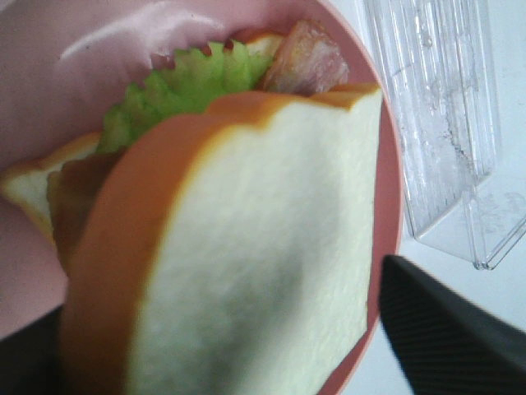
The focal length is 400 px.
(1) how far sideways is the pink plate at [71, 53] from the tool tip
(Unit: inches) Tell me briefly.
Solution: 2.5 inches to the left or so.
(2) In the camera on the hand, the pink plate is how much up or down from the gripper center line? (Unit: inches) Tell me briefly.
Solution: That's 2.5 inches up, gripper frame.
(3) Distance the end effector must still advance to draw even with the pink plate? (Unit: inches) Tell me briefly.
Solution: About 1.7 inches.
